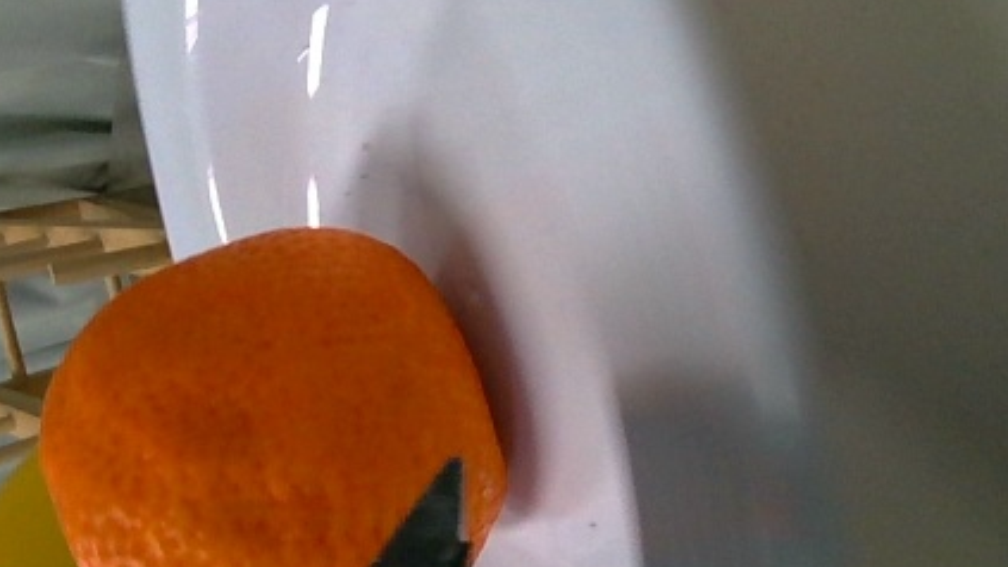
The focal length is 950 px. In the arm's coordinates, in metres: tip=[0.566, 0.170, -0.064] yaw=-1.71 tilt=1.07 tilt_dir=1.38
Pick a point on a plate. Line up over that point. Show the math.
Plate: pixel (413, 29)
Going straight down, the gripper lands at: (559, 479)
Error right in the picture ≈ -0.067 m
Error up in the picture ≈ 0.031 m
Picture right, in the arm's axes = (cos(yaw), sin(yaw)) = (cos(-1.71), sin(-1.71)) = (-0.139, -0.990)
Picture up, in the arm's axes = (-sin(yaw), cos(yaw)) = (0.990, -0.139)
Move = error right × picture right + error up × picture up = -0.067 × (-0.139, -0.990) + 0.031 × (0.990, -0.139) = (0.040, 0.062) m
New position = tip + move = (0.566, 0.170) + (0.040, 0.062) = (0.606, 0.232) m
Length of the move = √(0.040² + 0.062²) = 0.074 m
Lined up already (within 0.02 m)? 0.074 ≥ 0.02, so no
